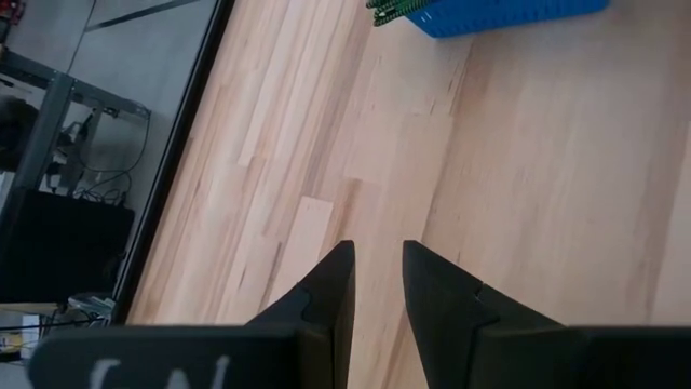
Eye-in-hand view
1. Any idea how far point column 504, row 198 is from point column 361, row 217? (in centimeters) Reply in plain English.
Roughly 12.1 cm in a straight line.
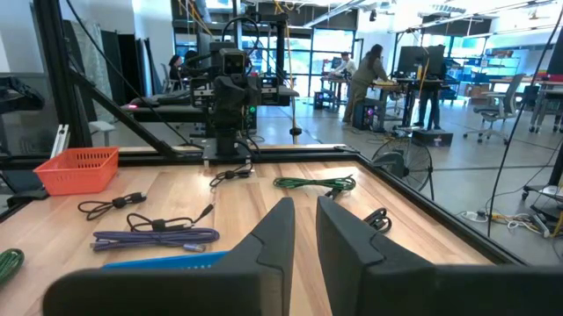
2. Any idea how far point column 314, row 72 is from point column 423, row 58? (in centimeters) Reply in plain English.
Roughly 194.0 cm in a straight line.
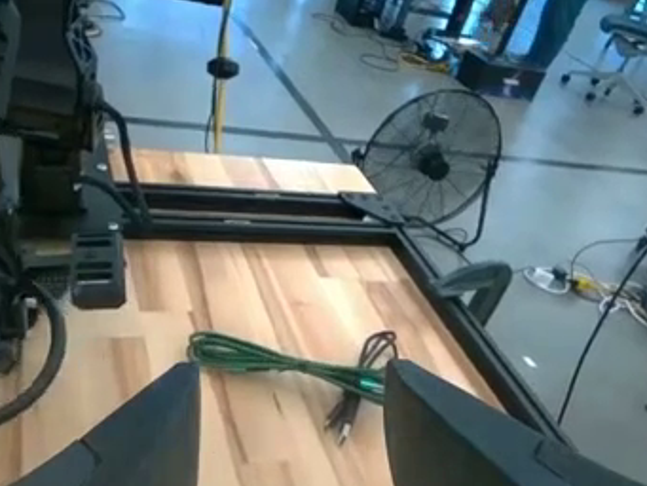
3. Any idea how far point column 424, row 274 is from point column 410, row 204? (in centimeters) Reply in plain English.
Roughly 179.5 cm in a straight line.
